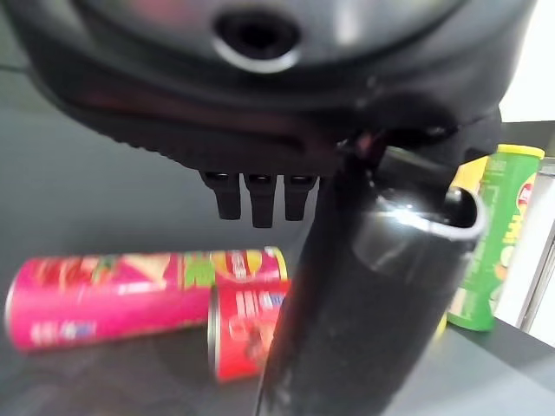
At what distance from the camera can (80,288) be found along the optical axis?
0.201m

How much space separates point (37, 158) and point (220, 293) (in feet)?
0.693

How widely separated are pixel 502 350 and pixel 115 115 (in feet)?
1.022

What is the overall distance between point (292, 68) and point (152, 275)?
0.730ft

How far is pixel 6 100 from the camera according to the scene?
0.217 m

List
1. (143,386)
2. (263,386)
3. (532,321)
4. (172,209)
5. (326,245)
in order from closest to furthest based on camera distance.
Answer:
(326,245), (263,386), (143,386), (172,209), (532,321)

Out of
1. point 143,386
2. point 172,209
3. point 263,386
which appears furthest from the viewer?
point 172,209

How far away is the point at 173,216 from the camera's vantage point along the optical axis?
0.285 meters

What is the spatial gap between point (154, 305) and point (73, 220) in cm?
12.9

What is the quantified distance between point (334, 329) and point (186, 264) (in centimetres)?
20.2

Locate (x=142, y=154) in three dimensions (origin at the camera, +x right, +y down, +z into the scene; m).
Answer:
(-0.146, -0.064, 0.262)

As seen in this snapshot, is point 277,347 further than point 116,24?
Yes

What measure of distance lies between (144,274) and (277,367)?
0.599 ft

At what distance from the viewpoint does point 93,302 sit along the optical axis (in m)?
0.200

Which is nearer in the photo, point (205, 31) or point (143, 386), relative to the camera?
point (205, 31)

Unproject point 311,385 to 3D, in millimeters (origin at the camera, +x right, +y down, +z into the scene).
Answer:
(6, 44, 70)

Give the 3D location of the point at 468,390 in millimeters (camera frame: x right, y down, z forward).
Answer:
(126, 121, 185)

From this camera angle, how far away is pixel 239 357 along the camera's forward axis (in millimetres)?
178

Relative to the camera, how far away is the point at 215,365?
7.01 inches

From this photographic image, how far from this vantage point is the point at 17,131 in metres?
0.226

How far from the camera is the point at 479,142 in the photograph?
56mm

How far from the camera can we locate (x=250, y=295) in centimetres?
19.5

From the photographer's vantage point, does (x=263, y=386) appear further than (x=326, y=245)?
Yes
